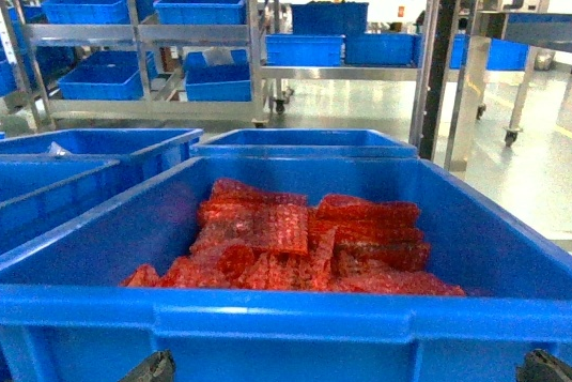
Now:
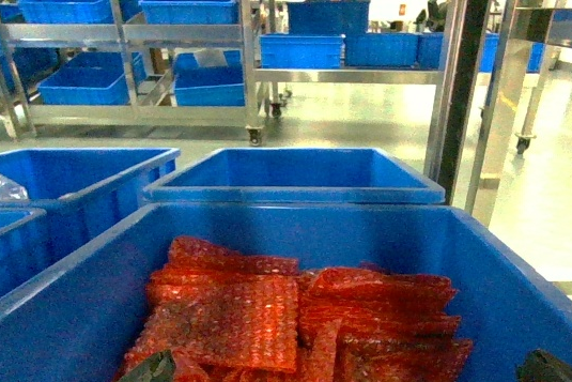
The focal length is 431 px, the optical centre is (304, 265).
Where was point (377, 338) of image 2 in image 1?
[363, 242]
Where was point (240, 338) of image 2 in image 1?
[268, 236]
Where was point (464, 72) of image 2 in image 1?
[438, 62]
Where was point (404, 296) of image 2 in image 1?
[383, 216]
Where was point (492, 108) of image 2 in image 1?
[461, 94]
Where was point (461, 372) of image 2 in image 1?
[421, 265]
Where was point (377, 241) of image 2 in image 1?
[366, 185]
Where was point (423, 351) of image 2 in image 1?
[395, 250]
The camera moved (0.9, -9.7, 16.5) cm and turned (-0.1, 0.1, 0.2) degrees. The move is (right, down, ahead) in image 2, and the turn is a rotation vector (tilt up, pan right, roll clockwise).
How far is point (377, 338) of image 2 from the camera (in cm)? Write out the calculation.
In image 1: (363, 242)
Lens distortion: small
Corrected for the turn = (363, 242) rotated by (0.1, -0.1, -0.2) degrees = (362, 241)
Shift in y = 241 - 338 = -97 px
Pixels from centre = 241 - 265 = -24 px
Depth = (focal length × move down - pixels from centre × move ahead) / shift = (431 × (-9.7) - (-24) × 16.5) / (-97) = (-4180.7 - (-396)) / (-97) = -3784.7 / (-97) = 39.0 cm
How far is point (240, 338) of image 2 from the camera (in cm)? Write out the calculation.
In image 1: (268, 236)
Lens distortion: small
Corrected for the turn = (268, 236) rotated by (0.1, -0.1, -0.2) degrees = (267, 235)
Shift in y = 235 - 338 = -103 px
Pixels from centre = 235 - 265 = -30 px
Depth = (focal length × move down - pixels from centre × move ahead) / shift = (431 × (-9.7) - (-30) × 16.5) / (-103) = (-4180.7 - (-495)) / (-103) = -3685.7 / (-103) = 35.8 cm
